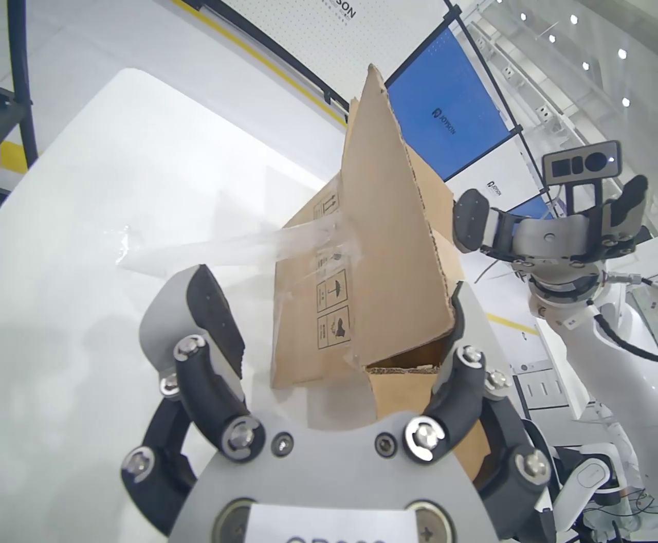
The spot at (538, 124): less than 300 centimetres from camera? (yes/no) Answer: No
